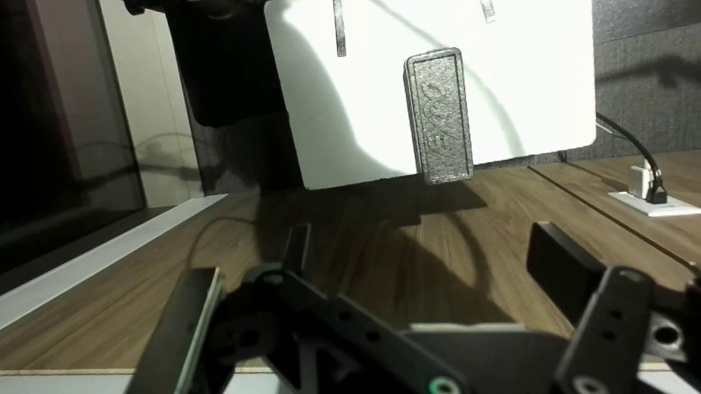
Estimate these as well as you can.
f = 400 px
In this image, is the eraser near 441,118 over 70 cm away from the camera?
no
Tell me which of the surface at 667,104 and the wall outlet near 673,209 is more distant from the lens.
surface at 667,104
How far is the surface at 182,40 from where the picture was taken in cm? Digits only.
47.8
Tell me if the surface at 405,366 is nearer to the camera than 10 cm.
yes
